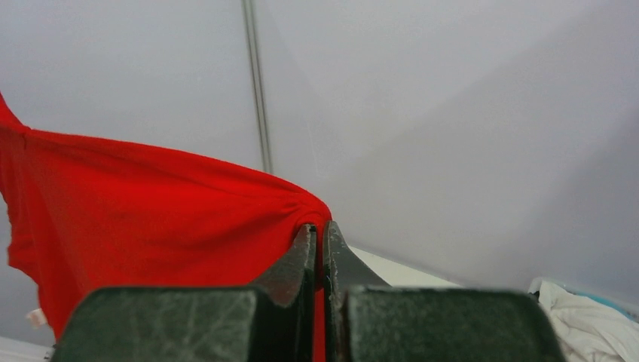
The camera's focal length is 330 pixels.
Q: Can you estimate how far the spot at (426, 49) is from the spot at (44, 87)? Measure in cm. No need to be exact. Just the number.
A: 86
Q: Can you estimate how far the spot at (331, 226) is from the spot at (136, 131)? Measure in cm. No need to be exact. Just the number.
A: 90
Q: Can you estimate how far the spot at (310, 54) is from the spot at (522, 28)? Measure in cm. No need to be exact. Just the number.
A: 55
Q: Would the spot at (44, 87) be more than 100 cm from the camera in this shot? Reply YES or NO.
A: NO
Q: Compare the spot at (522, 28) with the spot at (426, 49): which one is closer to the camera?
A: spot at (522, 28)
